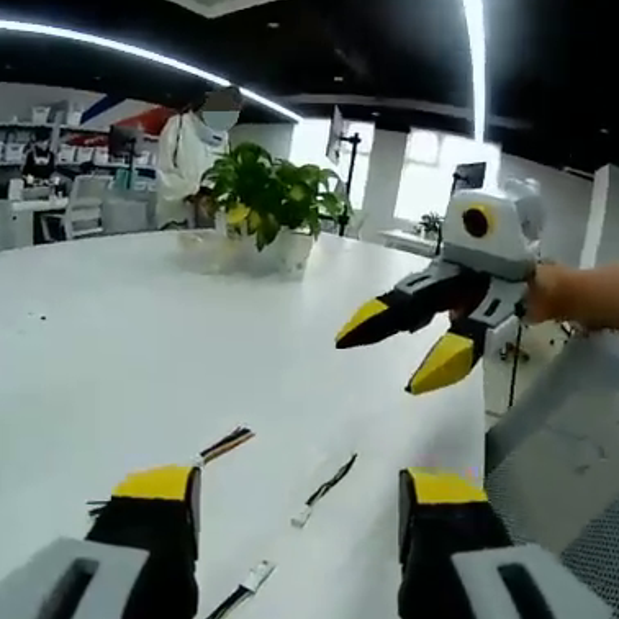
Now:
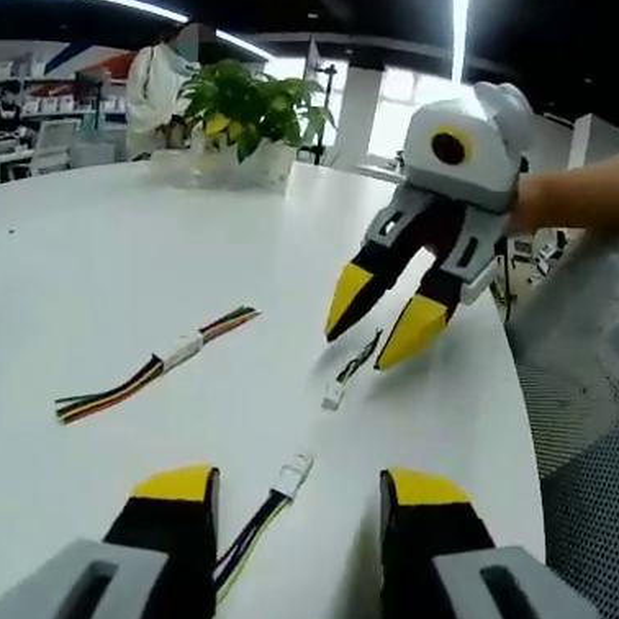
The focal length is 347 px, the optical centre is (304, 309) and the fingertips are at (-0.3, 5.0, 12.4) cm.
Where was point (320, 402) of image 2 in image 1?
[289, 519]
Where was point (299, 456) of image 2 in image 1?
[263, 562]
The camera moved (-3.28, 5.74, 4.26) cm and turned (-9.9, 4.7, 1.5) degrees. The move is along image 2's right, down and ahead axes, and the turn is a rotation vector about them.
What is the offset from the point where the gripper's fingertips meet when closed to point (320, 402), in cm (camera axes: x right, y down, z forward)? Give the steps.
Match in image 1: (289, 519)
Lens distortion: significant, but it mostly cancels in the depth
Without the rotation = (289, 519) rotated by (9.9, -4.7, -1.5) degrees = (267, 446)
Parallax in x = 267 - 320 = -53 px
Pixels from centre = 267 - 304 = -37 px
Depth = (focal length · move right - pixels from centre · move ahead) / parallax = (347 · (-3.28) - (-37) · 4.26) / (-53) = (-1138.16 - (-157.62)) / (-53) = -980.54 / (-53) = 18.5 cm
Right of the camera ≈ 0.8 cm
Down from the camera ≈ 5.1 cm
From the fingertips = (right, down, depth) - fingertips = (0.8, 5.1, 18.5) - (-0.3, 5.0, 12.4) = (1.1, 0.1, 6.1) cm
Between the fingers? no
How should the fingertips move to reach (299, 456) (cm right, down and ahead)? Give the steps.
Match in image 1: (263, 562)
Lens distortion: too large to triangulate
Depth by eye ≈ 14.8 cm
Right of the camera ≈ -0.3 cm
Down from the camera ≈ 6.7 cm
From the fingertips = (right, down, depth) - fingertips = (-0.3, 6.7, 14.8) - (-0.3, 5.0, 12.4) = (0.0, 1.7, 2.4) cm
Between the fingers? no
